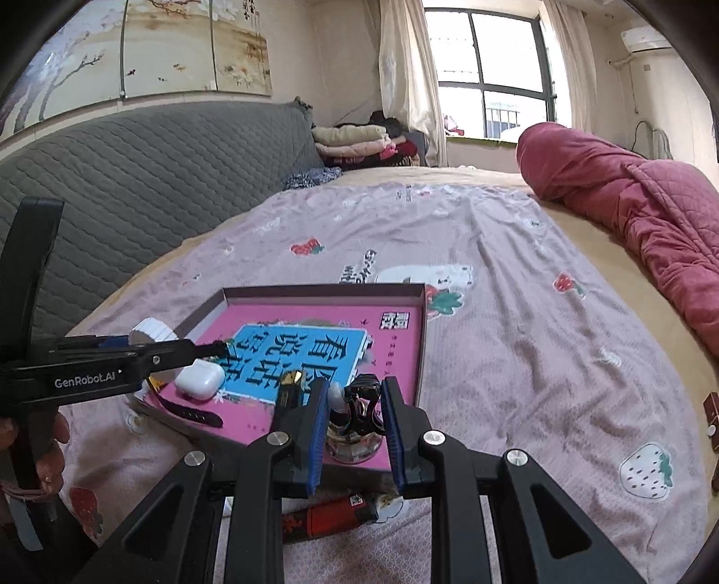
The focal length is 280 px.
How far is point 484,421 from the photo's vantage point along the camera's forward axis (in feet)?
0.633

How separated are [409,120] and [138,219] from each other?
2.380 metres

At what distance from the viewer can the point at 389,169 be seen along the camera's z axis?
4.944ft

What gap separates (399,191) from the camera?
0.849 meters

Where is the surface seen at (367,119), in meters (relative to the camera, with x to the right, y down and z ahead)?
(0.104, -1.929, 2.231)

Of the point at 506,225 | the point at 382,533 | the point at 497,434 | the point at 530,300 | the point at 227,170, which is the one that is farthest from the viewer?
the point at 227,170

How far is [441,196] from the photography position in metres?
0.741

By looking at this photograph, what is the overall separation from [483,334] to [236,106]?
143.6 cm

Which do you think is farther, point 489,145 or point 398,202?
point 489,145

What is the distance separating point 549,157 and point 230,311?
95.9cm

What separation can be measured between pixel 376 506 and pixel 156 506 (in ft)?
0.477

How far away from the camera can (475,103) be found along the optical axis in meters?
2.347

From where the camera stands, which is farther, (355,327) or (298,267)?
(298,267)

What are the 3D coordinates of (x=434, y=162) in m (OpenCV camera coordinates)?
(0.742, -1.446, 2.273)

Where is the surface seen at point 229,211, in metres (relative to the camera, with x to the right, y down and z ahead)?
(-0.518, -0.420, 0.982)

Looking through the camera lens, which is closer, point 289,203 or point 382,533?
point 382,533

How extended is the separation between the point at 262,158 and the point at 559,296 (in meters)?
1.348

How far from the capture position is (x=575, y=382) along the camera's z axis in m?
0.190

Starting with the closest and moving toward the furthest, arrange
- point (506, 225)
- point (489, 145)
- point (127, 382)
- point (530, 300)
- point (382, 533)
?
point (127, 382) → point (382, 533) → point (530, 300) → point (506, 225) → point (489, 145)

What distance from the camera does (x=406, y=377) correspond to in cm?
23.5

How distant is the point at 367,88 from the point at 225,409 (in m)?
2.959

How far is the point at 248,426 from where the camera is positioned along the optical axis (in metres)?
0.208

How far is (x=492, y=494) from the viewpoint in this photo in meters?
0.060
